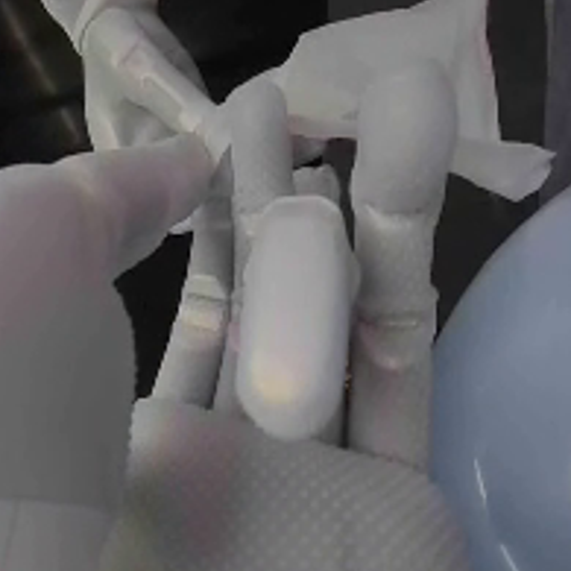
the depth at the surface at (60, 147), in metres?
About 1.084 m
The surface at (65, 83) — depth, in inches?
About 38.9 in
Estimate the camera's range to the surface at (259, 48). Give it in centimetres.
About 104.8 cm
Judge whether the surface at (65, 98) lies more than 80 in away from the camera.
No
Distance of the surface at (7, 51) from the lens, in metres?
About 0.882 m
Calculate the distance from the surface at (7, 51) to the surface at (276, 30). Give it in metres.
About 0.812 m
